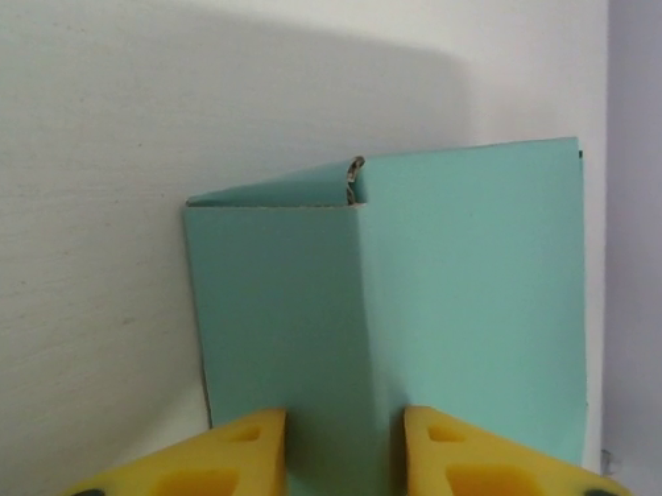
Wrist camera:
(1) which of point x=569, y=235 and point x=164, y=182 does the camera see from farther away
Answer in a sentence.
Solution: The more distant is point x=569, y=235.
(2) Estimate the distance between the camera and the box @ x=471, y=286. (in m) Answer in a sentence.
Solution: It's 0.113 m away.
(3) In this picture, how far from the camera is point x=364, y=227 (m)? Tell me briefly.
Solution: Approximately 0.079 m.
